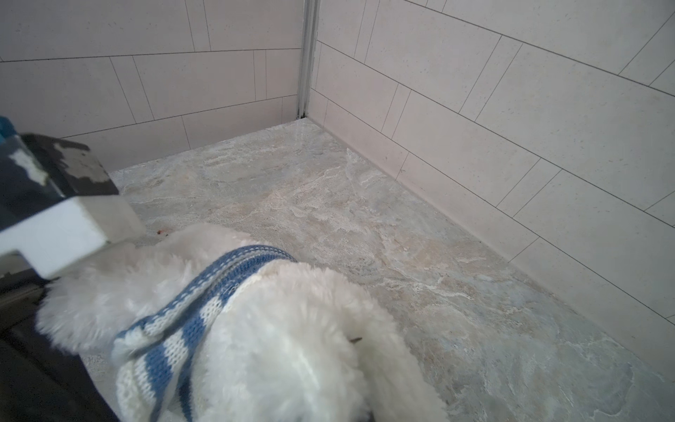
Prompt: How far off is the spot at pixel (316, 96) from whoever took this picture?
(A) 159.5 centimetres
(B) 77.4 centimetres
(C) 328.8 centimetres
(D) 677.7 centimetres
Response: (B)

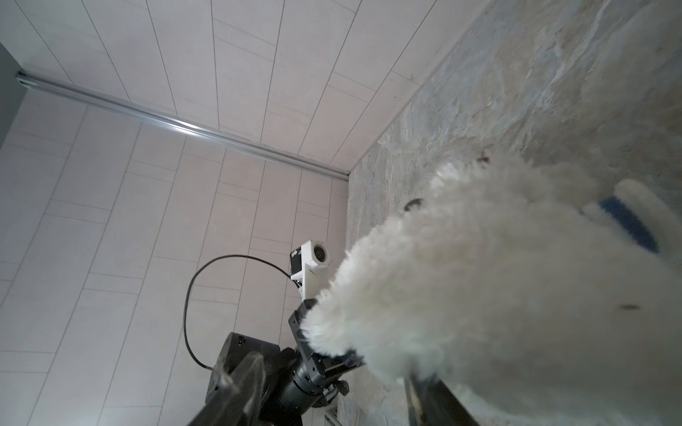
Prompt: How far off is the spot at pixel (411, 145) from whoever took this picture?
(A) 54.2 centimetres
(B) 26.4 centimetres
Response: (A)

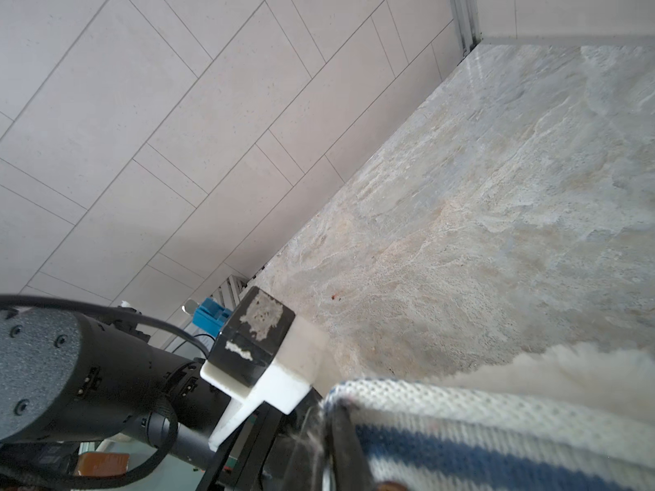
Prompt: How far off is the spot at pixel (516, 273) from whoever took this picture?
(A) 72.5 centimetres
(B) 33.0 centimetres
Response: (B)

